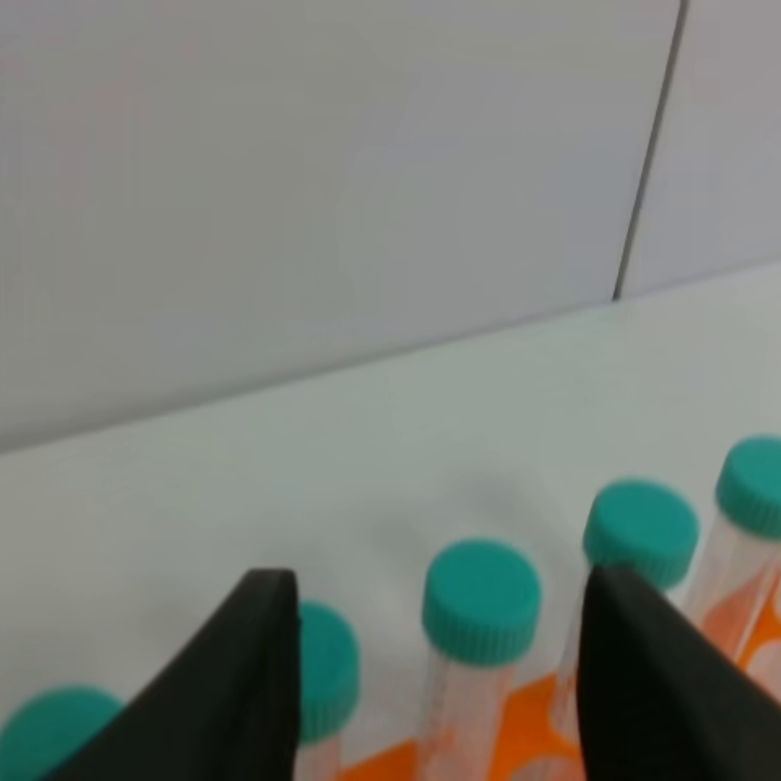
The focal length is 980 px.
The test tube at <482, 601> lies ahead of the gripper tips, along the gripper axis, by 4.4 cm.
The left/right displacement of the test tube at <482, 601> relative to the tool tip is 0.8 cm to the right.
